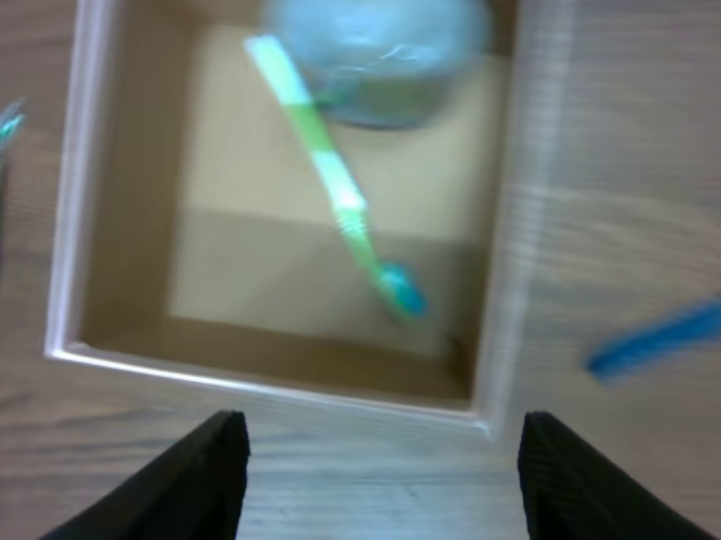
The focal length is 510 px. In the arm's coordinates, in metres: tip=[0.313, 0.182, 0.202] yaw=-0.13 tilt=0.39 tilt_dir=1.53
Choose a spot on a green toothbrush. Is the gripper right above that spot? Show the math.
Green toothbrush: pixel (390, 280)
Spot straight below the gripper: (388, 301)
Offset right in the image ≈ 0.000 m
Offset up in the image ≈ 0.013 m
Image right, in the arm's axes = (cos(yaw), sin(yaw)) = (cos(-0.13), sin(-0.13)) = (0.992, -0.130)
Image up, in the arm's axes = (-sin(yaw), cos(yaw)) = (0.130, 0.992)
Move = offset right × image right + offset up × image up = 0.000 × (0.992, -0.130) + 0.013 × (0.130, 0.992) = (0.002, 0.013) m
Goal = tip + move = (0.313, 0.182) + (0.002, 0.013) = (0.315, 0.195) m
Length of the move = √(0.002² + 0.013²) = 0.013 m
Lined up (within 0.02 m)? 0.013 < 0.02, so yes
